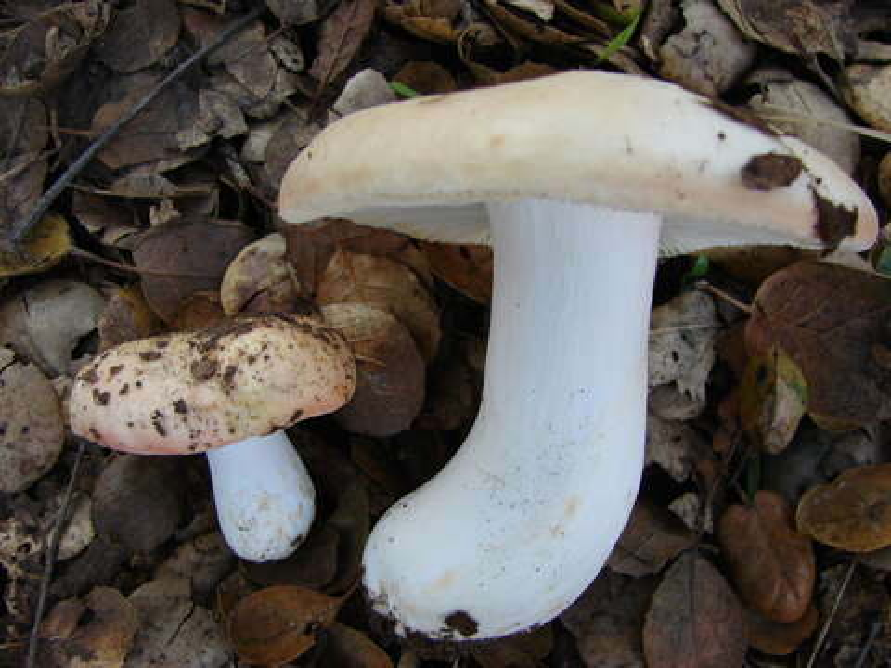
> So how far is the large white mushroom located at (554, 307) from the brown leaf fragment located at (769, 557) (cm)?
around 9.6 cm
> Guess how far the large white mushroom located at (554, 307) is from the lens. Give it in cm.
around 21.7 cm
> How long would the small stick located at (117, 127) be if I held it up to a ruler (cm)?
around 8.8 cm
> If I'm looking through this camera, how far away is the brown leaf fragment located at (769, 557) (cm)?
around 26.3 cm
